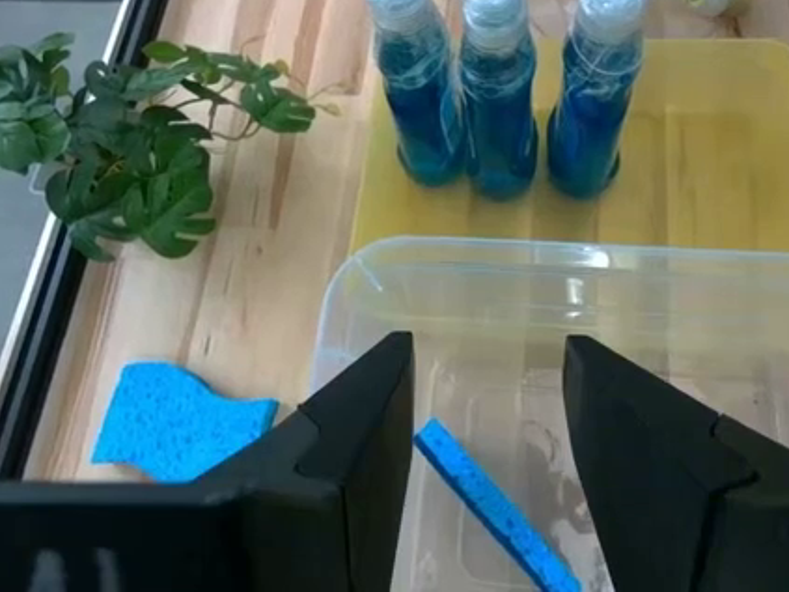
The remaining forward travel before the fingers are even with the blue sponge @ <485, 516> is 129 mm.
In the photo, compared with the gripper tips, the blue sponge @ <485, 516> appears lower.
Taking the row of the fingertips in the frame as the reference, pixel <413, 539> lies below it.
